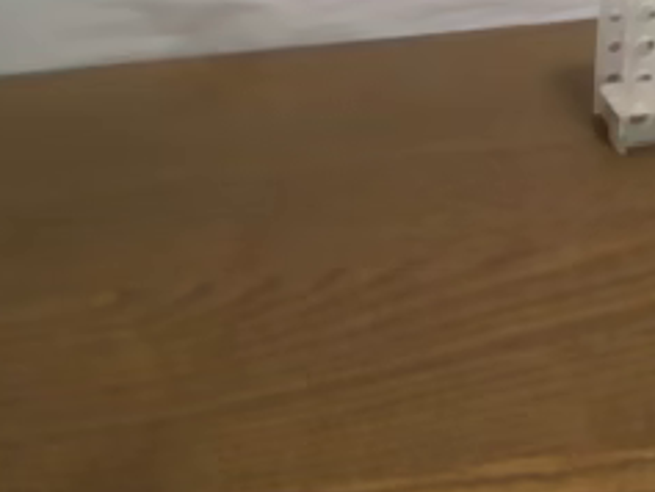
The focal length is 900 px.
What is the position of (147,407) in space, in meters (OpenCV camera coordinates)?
(-0.069, 0.062, 0.360)

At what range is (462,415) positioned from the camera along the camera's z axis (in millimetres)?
339

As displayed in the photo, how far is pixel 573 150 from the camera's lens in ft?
1.582

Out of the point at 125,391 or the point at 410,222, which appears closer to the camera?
the point at 125,391

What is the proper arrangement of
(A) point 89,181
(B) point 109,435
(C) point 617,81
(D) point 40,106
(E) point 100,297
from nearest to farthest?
(B) point 109,435, (E) point 100,297, (C) point 617,81, (A) point 89,181, (D) point 40,106

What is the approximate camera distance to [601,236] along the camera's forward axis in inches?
16.49

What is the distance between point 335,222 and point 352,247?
24 mm

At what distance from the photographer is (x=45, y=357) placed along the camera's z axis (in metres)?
0.389

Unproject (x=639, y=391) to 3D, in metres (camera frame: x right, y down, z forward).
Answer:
(0.118, 0.054, 0.339)

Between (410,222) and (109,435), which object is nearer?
(109,435)

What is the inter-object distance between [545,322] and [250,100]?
26.7cm

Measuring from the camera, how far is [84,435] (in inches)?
13.82

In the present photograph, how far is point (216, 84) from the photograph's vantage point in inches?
23.20

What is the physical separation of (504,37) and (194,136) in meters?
0.232

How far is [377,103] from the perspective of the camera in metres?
0.550

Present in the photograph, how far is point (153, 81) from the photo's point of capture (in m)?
0.602

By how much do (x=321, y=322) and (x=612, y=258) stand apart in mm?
135

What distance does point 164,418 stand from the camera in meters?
0.353

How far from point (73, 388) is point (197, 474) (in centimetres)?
7.4

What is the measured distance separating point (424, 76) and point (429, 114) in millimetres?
54

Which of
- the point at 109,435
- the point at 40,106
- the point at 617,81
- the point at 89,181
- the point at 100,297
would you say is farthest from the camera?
the point at 40,106

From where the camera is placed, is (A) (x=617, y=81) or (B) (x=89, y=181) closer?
(A) (x=617, y=81)

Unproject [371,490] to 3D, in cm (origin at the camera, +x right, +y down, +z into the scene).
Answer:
(1.6, 8.3, 31.6)
